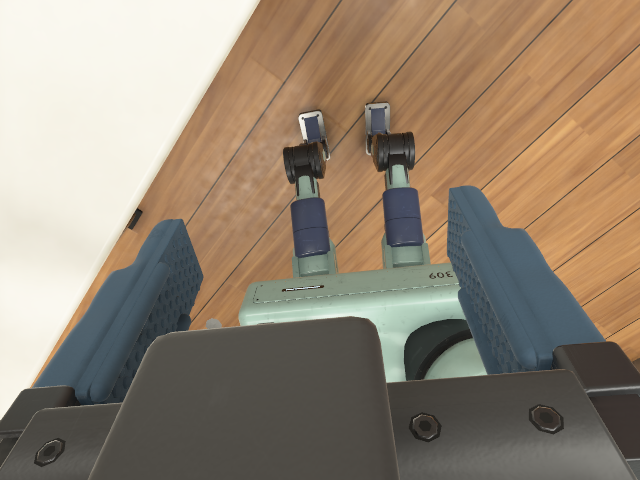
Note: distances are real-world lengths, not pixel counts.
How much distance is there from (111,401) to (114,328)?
0.70 inches

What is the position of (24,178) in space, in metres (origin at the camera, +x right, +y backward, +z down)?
(-0.355, -0.510, -0.074)

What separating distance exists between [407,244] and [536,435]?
76.2 centimetres

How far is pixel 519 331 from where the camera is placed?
0.091 m

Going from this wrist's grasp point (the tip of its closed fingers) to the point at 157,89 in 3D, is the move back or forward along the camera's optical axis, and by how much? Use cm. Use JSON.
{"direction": "forward", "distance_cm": 29.2}

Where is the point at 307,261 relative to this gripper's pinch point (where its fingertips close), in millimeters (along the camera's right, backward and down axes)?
(-24, -672, 44)

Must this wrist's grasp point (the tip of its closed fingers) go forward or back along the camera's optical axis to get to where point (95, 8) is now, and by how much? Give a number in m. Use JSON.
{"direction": "forward", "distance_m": 0.250}

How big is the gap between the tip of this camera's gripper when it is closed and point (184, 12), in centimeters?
35.7

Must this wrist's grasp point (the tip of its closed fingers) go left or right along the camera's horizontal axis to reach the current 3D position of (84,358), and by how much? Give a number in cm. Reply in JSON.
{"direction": "left", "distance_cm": 5.5}

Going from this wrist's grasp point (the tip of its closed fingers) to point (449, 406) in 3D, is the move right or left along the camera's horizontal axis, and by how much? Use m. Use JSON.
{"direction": "right", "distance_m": 0.021}

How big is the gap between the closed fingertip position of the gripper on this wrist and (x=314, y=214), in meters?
0.691

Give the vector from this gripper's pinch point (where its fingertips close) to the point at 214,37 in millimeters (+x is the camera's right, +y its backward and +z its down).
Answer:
(-104, -263, -199)

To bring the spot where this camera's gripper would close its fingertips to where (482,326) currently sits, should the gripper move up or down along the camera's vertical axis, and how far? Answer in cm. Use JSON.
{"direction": "down", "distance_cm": 2.6}

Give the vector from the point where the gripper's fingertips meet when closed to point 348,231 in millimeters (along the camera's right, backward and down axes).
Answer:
(103, -1359, -29)

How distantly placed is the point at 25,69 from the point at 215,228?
1.088 m

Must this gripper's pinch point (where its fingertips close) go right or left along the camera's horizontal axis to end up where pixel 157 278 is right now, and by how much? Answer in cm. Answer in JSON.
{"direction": "left", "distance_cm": 4.7}

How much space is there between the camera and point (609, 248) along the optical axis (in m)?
1.543

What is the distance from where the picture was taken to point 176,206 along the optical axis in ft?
4.822

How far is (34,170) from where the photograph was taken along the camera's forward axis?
50.4cm

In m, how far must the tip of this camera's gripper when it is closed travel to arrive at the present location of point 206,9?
0.349
